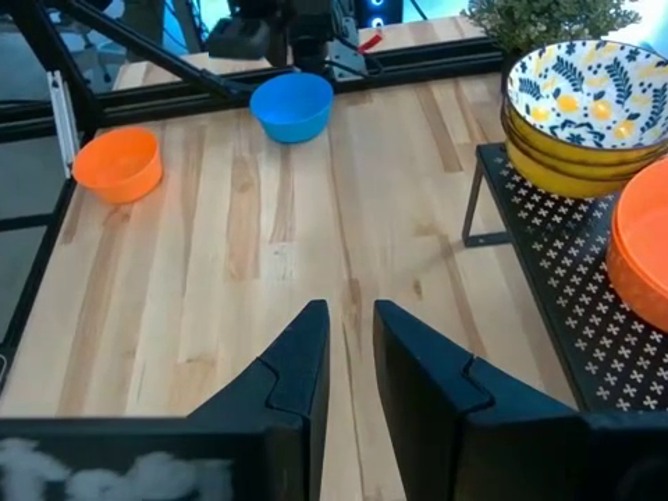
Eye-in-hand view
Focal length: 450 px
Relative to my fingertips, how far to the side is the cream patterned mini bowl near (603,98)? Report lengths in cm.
right by 21.4 centimeters
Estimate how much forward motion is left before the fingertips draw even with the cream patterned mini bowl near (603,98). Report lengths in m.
about 0.277 meters
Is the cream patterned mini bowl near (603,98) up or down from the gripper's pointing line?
up
